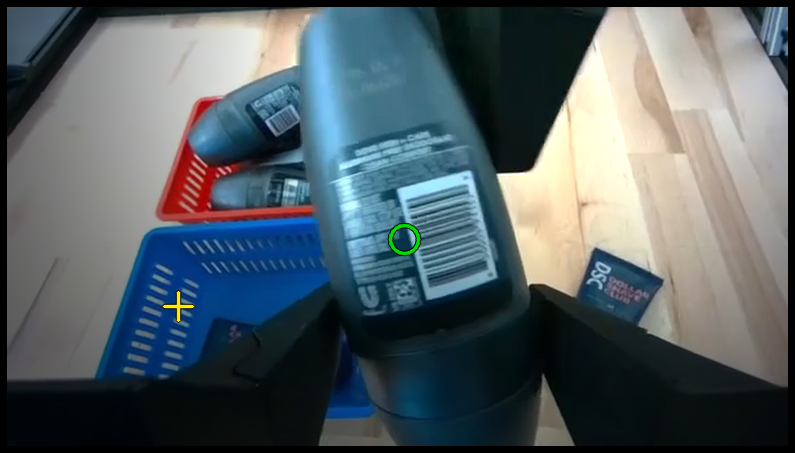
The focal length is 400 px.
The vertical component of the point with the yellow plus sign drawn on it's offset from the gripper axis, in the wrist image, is 7.5 centimetres down.
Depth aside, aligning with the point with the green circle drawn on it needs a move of 0.9 centimetres to the left and 2.7 centimetres up.
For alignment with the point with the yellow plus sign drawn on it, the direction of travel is left.
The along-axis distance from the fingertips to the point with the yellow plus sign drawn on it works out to 12.1 centimetres.
